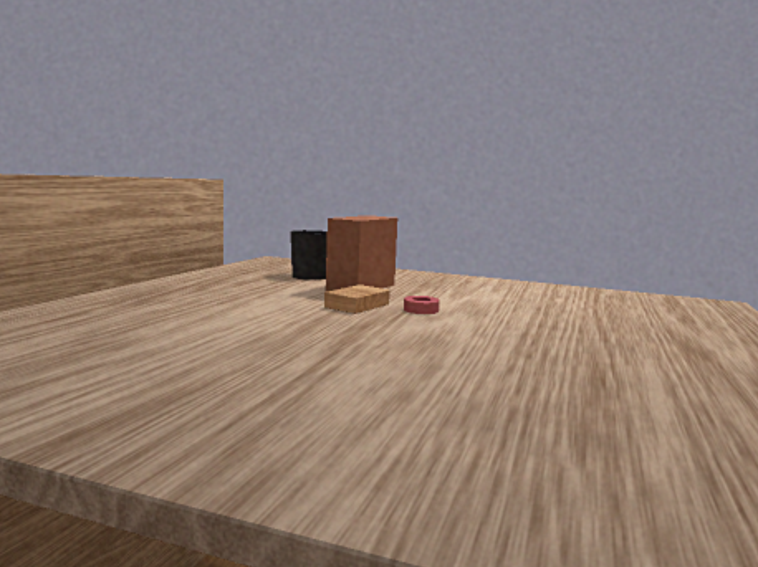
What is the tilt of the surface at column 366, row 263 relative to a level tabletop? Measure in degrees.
90°
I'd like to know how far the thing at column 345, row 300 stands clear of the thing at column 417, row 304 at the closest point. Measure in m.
0.033m
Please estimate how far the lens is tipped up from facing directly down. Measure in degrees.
80°
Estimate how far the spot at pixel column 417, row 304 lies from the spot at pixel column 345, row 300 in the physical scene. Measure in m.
0.117m
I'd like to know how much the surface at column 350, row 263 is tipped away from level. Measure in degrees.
90°
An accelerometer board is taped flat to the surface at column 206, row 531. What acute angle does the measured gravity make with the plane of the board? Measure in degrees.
0°
